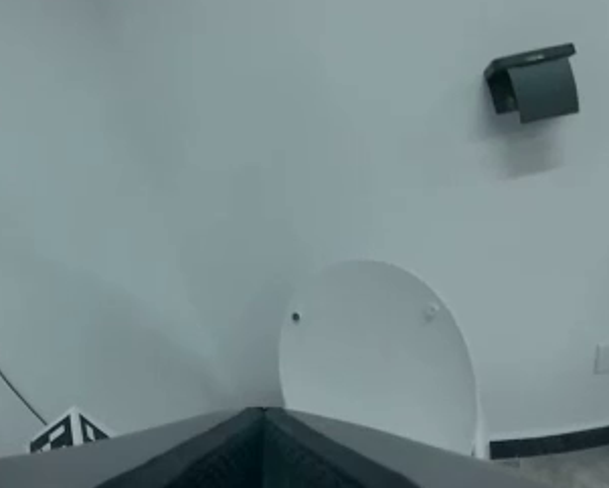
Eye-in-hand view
From where this photo was taken, how far away is the surface at [371, 227]?
Answer: About 805 mm
quick check: the surface at [385, 43] or the surface at [112, 322] closer to cam?
Answer: The surface at [385, 43]
Which is further into the scene, the surface at [179, 343] or the surface at [272, 120]?
Answer: The surface at [179, 343]
In this picture, how far from the camera is the surface at [502, 458]?
Answer: About 813 mm
I want to know how far the surface at [276, 355] is from the camera.
Answer: About 1025 mm
How much is the distance from the surface at [276, 355] to the surface at [179, 343]?
Answer: About 353 mm
